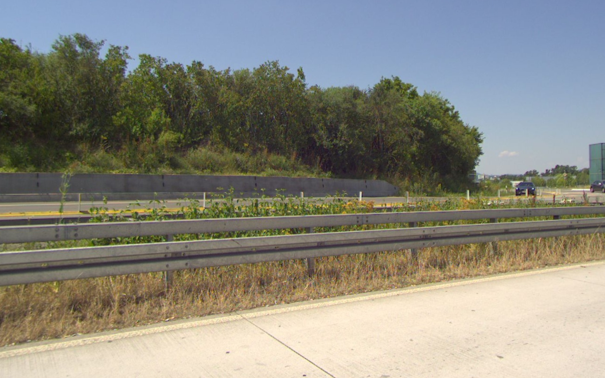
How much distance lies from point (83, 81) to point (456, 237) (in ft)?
62.9

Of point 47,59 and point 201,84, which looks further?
point 201,84

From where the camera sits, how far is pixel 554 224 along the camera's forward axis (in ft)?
30.0

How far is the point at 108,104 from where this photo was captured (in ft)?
75.6

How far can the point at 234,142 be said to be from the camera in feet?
84.0

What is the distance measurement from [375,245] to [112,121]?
19.2 m

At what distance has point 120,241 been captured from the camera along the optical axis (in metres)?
6.01

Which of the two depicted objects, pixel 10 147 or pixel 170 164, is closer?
pixel 10 147

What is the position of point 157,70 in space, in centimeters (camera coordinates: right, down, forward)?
(-777, -610, 2419)

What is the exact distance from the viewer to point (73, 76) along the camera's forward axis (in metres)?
21.1

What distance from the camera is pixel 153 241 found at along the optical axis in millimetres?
6074

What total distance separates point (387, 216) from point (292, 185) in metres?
18.8

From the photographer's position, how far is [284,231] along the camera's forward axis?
19.5ft

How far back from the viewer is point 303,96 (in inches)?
1212

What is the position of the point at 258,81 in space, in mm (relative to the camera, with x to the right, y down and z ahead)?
(-2739, -6482, 28465)

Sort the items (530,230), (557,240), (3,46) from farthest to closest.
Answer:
(3,46) > (557,240) > (530,230)

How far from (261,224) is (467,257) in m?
4.00

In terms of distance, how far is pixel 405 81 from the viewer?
41.6 m

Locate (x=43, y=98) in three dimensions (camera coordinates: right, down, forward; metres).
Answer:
(-11.58, -3.90, 20.10)

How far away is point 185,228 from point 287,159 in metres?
21.7

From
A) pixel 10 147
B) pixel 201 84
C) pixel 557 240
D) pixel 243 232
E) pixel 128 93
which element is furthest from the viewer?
pixel 201 84

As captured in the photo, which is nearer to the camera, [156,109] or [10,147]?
[10,147]

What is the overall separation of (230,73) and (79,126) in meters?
10.3
